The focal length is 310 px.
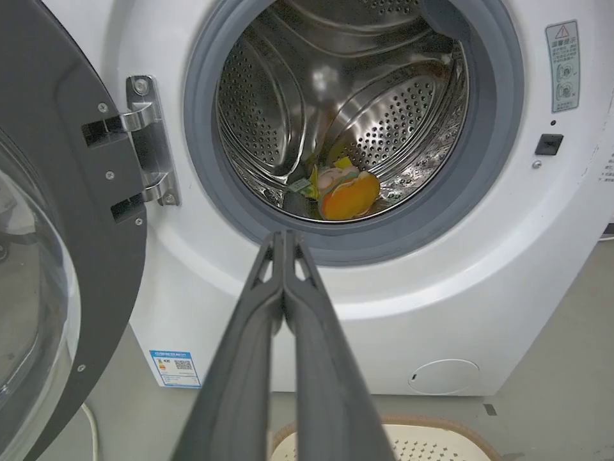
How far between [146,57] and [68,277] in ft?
0.680

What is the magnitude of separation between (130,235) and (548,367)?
31.45 inches

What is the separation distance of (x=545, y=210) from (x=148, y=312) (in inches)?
20.71

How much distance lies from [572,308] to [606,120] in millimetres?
665

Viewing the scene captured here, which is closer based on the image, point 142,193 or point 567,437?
point 142,193

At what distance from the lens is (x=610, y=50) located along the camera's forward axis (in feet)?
0.866

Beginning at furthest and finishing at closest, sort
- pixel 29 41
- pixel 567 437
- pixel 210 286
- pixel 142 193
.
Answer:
pixel 567 437 → pixel 210 286 → pixel 142 193 → pixel 29 41

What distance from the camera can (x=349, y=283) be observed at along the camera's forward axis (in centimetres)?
43.5

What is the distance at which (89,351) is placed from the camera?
0.967ft

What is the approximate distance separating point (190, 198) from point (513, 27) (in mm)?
359

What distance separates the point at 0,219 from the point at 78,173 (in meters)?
0.062

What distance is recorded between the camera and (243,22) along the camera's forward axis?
257mm

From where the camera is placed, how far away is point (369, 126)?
26.40 inches

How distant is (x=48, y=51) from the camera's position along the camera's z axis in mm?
198

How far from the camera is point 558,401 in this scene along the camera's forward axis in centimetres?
58.7

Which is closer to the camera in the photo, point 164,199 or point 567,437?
point 164,199

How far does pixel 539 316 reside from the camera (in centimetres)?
44.3

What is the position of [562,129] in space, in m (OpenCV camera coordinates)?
(0.257, -0.102, 0.317)

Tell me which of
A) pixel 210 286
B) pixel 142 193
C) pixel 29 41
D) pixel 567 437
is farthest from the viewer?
pixel 567 437

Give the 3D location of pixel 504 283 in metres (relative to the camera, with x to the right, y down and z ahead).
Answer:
(0.249, 0.068, 0.406)

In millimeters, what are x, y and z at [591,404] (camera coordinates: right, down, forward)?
(526, 322, 582)

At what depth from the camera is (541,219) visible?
1.185ft
